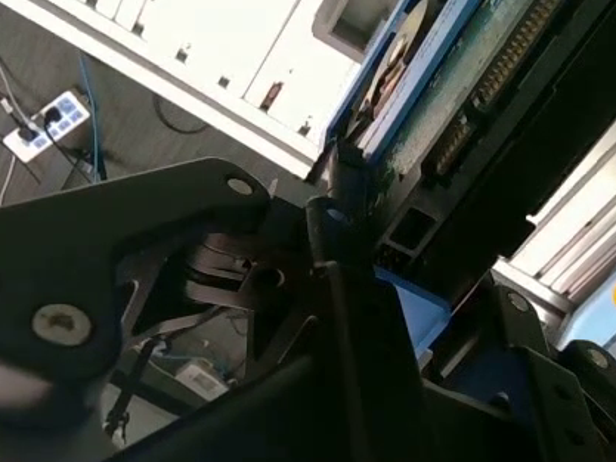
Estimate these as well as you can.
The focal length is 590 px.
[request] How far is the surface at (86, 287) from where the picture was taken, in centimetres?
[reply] 7.7 centimetres.
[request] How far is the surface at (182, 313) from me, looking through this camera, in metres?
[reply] 0.107 metres.
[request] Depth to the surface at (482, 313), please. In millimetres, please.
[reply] 124 millimetres.
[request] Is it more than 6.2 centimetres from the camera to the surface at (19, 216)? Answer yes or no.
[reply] Yes.
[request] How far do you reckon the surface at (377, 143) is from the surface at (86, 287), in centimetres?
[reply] 8.9 centimetres.
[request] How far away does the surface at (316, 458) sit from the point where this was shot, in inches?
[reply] 2.8 inches.
